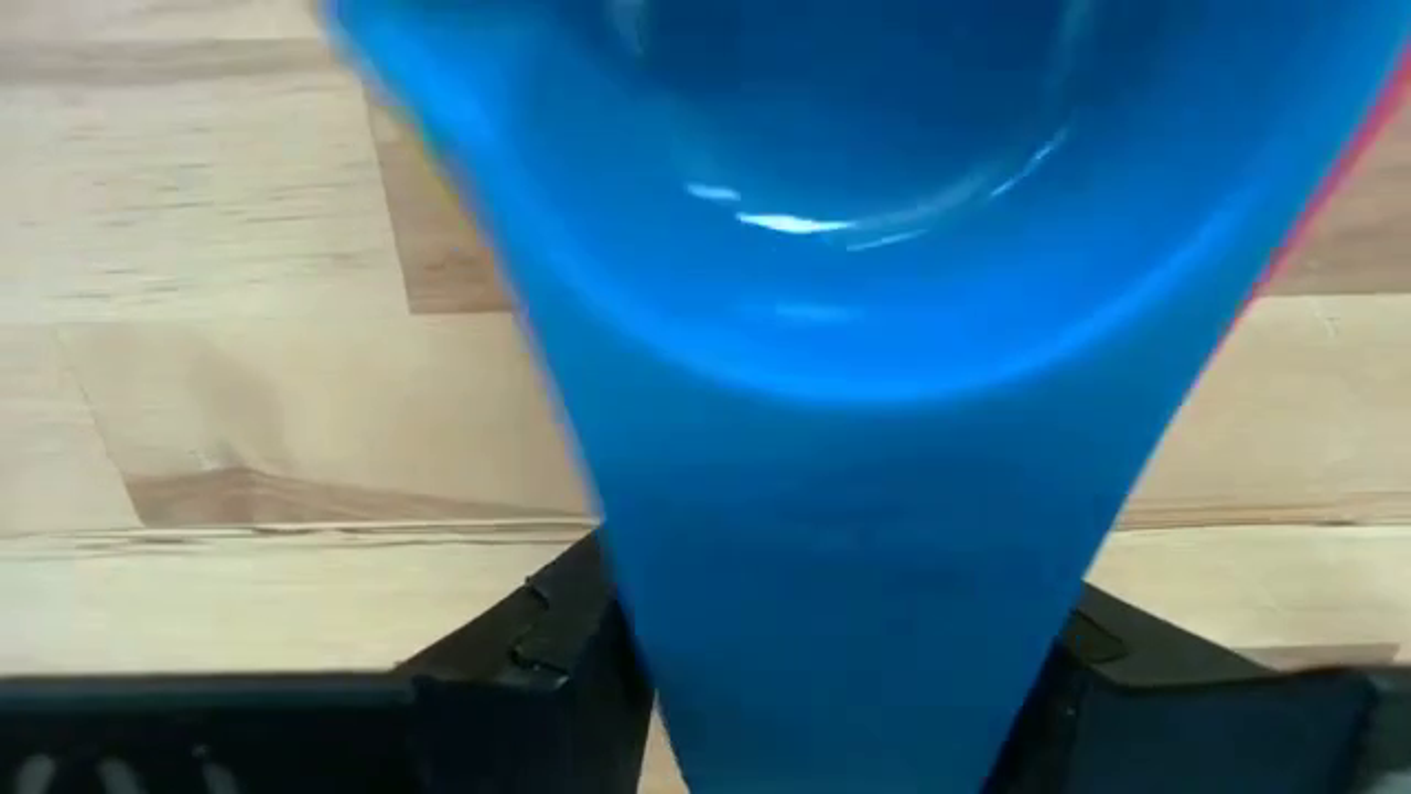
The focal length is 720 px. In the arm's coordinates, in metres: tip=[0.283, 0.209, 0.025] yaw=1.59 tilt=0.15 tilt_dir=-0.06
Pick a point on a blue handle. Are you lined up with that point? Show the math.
Blue handle: pixel (838, 640)
Spot straight below the gripper: (785, 521)
Error right in the image ≈ 0.001 m
Error up in the image ≈ 0.017 m (as if seen from straight overhead; perspective puts the point's pixel below the landing spot)
Image right, in the arm's axes = (cos(yaw), sin(yaw)) = (cos(1.59), sin(1.59)) = (-0.019, 1.000)
Image up, in the arm's axes = (-sin(yaw), cos(yaw)) = (-1.000, -0.019)
Move = error right * image right + error up * image up = 0.001 * (-0.019, 1.000) + 0.017 * (-1.000, -0.019) = (-0.017, 0.001) m
Goal = tip + move = (0.283, 0.209) + (-0.017, 0.001) = (0.266, 0.210) m
Length of the move = sqrt((-0.017)^2 + 0.001^2) = 0.017 m
Lined up (within 0.02 m)? 0.017 < 0.02, so yes
